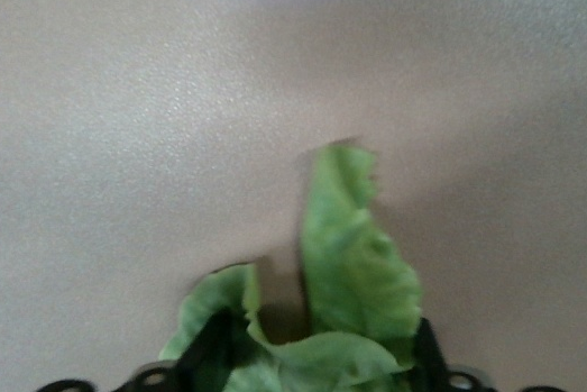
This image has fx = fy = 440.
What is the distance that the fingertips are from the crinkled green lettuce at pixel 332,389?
About 2.7 centimeters.

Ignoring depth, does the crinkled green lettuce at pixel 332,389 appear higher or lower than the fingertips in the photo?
Lower.

